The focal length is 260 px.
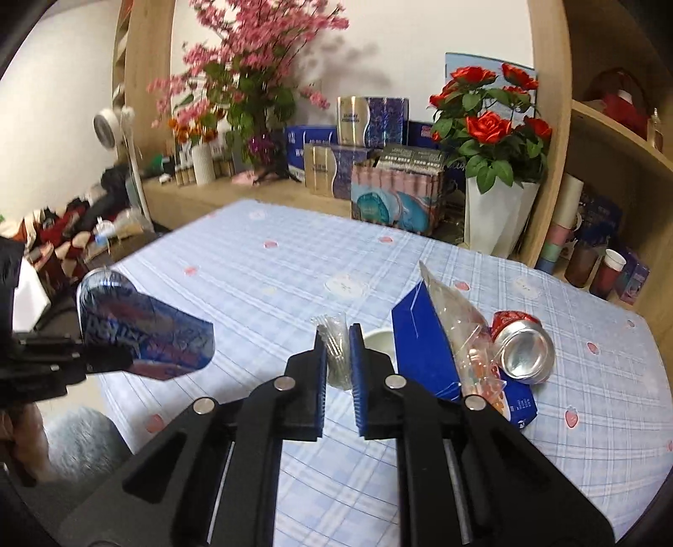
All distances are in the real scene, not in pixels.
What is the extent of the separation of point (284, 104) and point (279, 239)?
718 mm

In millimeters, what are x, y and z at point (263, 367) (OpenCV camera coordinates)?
(-81, 107, 262)

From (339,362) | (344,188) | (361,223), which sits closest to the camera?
(339,362)

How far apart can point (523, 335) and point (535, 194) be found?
0.38 m

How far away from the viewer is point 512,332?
0.626ft

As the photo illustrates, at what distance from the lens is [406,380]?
80 mm

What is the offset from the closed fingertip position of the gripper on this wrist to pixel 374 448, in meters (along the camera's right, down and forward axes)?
(0.032, 0.121, 0.059)

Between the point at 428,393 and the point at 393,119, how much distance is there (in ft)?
2.37

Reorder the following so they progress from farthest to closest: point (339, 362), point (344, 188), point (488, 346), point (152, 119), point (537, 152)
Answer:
point (152, 119) > point (344, 188) > point (537, 152) > point (488, 346) > point (339, 362)

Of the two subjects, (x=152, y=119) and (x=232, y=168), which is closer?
(x=232, y=168)

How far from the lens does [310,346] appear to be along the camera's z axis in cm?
29.1

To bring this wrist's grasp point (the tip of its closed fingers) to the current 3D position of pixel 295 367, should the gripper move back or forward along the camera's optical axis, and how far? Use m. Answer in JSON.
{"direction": "back", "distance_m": 0.041}

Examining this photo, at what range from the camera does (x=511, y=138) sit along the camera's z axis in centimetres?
34.1

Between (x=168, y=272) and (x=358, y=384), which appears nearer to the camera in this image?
(x=358, y=384)

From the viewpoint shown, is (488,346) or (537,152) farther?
(537,152)

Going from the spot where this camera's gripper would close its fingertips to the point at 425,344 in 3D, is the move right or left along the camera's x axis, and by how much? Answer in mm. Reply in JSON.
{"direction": "right", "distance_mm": 62}

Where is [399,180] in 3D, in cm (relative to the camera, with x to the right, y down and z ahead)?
(13.0, -18.7, 51.0)

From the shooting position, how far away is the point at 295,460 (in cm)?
17.8

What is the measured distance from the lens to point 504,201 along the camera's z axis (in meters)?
0.41

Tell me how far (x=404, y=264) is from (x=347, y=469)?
1.107 ft

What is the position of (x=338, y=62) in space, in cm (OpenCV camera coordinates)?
(0.6, -77.7, 74.0)

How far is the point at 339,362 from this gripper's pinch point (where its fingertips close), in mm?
21

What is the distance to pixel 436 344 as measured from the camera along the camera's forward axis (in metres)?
0.16

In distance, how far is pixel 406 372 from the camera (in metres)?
0.17

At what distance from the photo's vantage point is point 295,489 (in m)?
0.15

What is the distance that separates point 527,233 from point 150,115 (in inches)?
85.46

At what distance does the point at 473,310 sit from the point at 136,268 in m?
0.58
